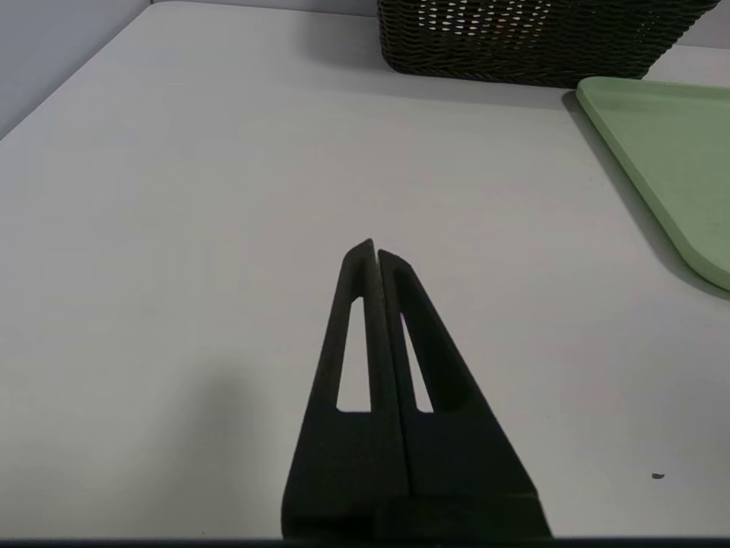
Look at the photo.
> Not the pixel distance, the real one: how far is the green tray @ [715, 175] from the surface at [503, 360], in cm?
25.7 cm
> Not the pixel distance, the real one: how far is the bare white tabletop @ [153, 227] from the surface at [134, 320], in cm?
6.8 cm
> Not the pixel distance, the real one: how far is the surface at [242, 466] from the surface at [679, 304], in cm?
23.1 cm
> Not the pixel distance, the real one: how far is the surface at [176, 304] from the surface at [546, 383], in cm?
17.1 cm
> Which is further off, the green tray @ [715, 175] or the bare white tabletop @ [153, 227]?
the green tray
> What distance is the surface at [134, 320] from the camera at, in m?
0.217 m
